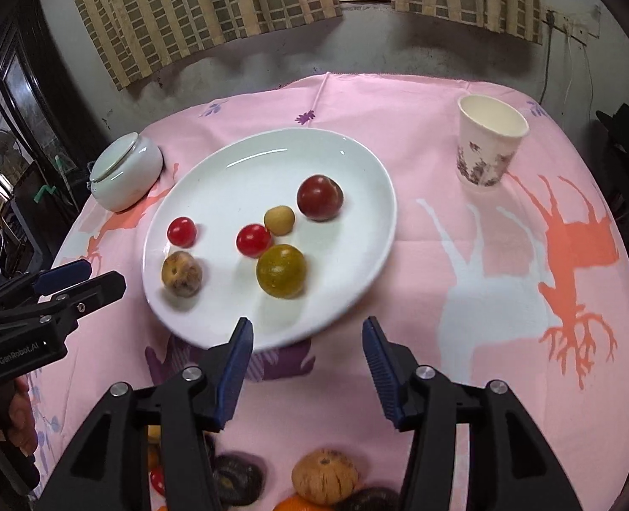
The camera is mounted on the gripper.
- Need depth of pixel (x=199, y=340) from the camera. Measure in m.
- 0.172 metres.
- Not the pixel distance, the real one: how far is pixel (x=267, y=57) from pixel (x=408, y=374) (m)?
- 0.982 metres
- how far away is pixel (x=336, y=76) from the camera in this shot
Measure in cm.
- Its depth is about 39.0 centimetres.
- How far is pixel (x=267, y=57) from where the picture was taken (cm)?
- Close to 70.2 centimetres.
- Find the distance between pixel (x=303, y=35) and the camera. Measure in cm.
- I'd estimate 62.2 centimetres.
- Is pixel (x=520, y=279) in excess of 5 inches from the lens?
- yes
